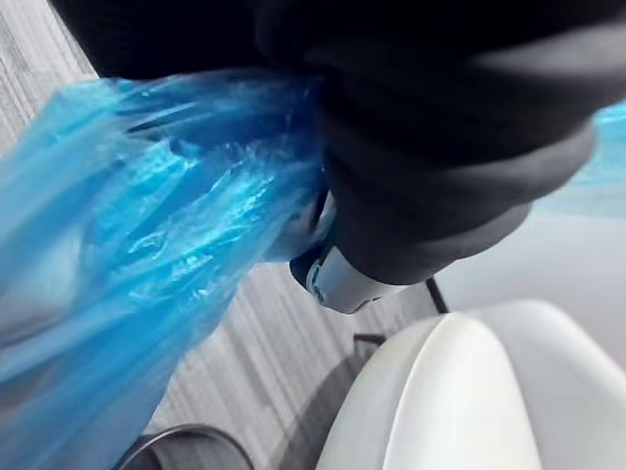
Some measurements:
> Give me the difference in range between the surface at (546, 321) and the surface at (46, 132), the first being farther. Use inches. A rough figure will do.
Around 30 in, I think.
